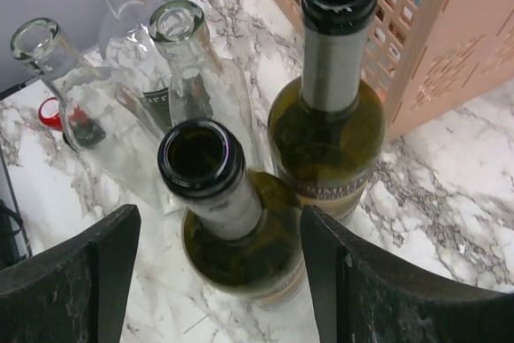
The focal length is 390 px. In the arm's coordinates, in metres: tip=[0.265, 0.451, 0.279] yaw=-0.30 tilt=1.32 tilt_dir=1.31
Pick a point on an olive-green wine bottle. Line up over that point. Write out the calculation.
Olive-green wine bottle: pixel (239, 230)
Where the gripper would land: (221, 212)
Offset right in the picture ≈ 0.003 m
Offset up in the picture ≈ 0.001 m
Picture right, in the arm's axes = (cos(yaw), sin(yaw)) = (cos(-0.30), sin(-0.30)) = (0.955, -0.296)
Picture up, in the arm's axes = (-sin(yaw), cos(yaw)) = (0.296, 0.955)
Move = offset right × picture right + offset up × picture up = 0.003 × (0.955, -0.296) + 0.001 × (0.296, 0.955) = (0.003, 0.000) m
New position = tip + move = (0.265, 0.451) + (0.003, 0.000) = (0.268, 0.451) m
Distance to move = √(0.003² + 0.000²) = 0.003 m
Lined up to begin with (within 0.02 m)? 0.003 < 0.02, so yes
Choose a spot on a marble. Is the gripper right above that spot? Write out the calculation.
Marble: pixel (485, 203)
Where the gripper would land: (221, 212)
Offset right in the picture ≈ 0.219 m
Offset up in the picture ≈ 0.080 m
Picture right, in the arm's axes = (cos(yaw), sin(yaw)) = (cos(-0.30), sin(-0.30)) = (0.955, -0.296)
Picture up, in the arm's axes = (-sin(yaw), cos(yaw)) = (0.296, 0.955)
Move = offset right × picture right + offset up × picture up = 0.219 × (0.955, -0.296) + 0.080 × (0.296, 0.955) = (0.233, 0.012) m
New position = tip + move = (0.265, 0.451) + (0.233, 0.012) = (0.498, 0.463) m
Distance to move = √(0.233² + 0.012²) = 0.233 m
Lined up (within 0.02 m)? 0.233 ≥ 0.02, so no
